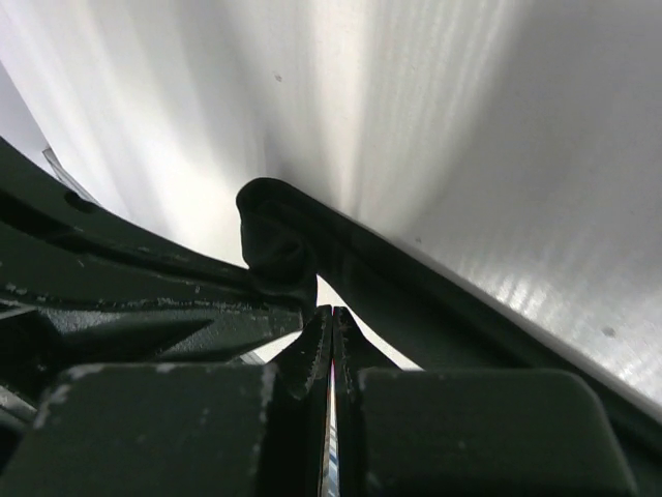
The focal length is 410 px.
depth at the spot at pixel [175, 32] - 171 mm
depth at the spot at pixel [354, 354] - 96 mm
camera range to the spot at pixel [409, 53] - 104 mm
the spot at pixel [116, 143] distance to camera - 311 mm
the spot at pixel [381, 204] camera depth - 144 mm
